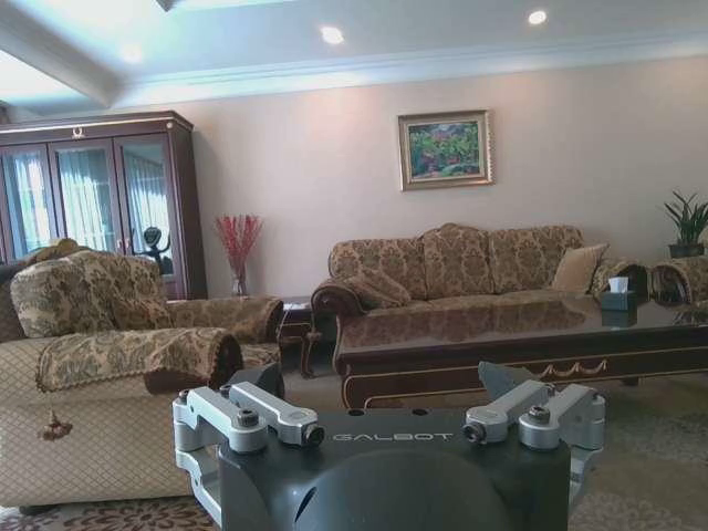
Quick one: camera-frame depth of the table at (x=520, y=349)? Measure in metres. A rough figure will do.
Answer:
1.7 metres
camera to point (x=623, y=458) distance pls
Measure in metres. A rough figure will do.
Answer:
1.7 metres
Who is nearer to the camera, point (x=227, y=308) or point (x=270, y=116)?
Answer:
point (x=227, y=308)
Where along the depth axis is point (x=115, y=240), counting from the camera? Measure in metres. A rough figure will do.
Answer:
3.5 metres
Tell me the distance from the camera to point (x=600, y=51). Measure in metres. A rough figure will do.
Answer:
3.7 metres
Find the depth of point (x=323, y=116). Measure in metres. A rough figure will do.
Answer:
3.8 metres
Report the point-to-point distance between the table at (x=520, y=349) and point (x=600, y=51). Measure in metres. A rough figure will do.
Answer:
3.3 metres
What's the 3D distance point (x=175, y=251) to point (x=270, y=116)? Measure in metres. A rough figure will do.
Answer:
1.4 metres
